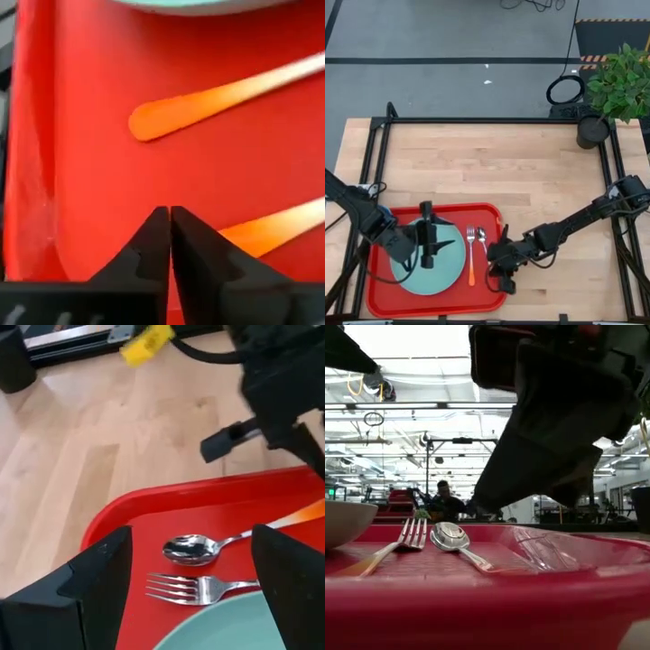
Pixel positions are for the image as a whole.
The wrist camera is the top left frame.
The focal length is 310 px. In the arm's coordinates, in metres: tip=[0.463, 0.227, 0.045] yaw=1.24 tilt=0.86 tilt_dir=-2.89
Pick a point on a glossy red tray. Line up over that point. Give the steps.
Glossy red tray: at (38, 136)
Going straight down, the gripper lands at: (201, 227)
Error right in the picture ≈ -0.094 m
Error up in the picture ≈ 0.060 m
Picture right, in the arm's axes = (cos(yaw), sin(yaw)) = (cos(1.24), sin(1.24)) = (0.325, 0.946)
Picture up, in the arm's axes = (-sin(yaw), cos(yaw)) = (-0.946, 0.325)
Move = error right · picture right + error up · picture up = -0.094 · (0.325, 0.946) + 0.060 · (-0.946, 0.325) = (-0.087, -0.069) m
Target = tip + move = (0.463, 0.227) + (-0.087, -0.069) = (0.376, 0.158) m
Length of the move = √((-0.087)² + (-0.069)²) = 0.111 m
Lined up before moving (within 0.02 m)? 0.111 ≥ 0.02, so no
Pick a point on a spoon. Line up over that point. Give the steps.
Spoon: at (306, 213)
Going straight down, the gripper lands at: (201, 227)
Error right in the picture ≈ 0.042 m
Error up in the picture ≈ 0.002 m
Picture right, in the arm's axes = (cos(yaw), sin(yaw)) = (cos(1.24), sin(1.24)) = (0.325, 0.946)
Picture up, in the arm's axes = (-sin(yaw), cos(yaw)) = (-0.946, 0.325)
Move = error right · picture right + error up · picture up = 0.042 · (0.325, 0.946) + 0.002 · (-0.946, 0.325) = (0.012, 0.040) m
Target = tip + move = (0.463, 0.227) + (0.012, 0.040) = (0.475, 0.267) m
Length of the move = √(0.012² + 0.040²) = 0.042 m
Lined up before moving (within 0.02 m)? 0.042 ≥ 0.02, so no
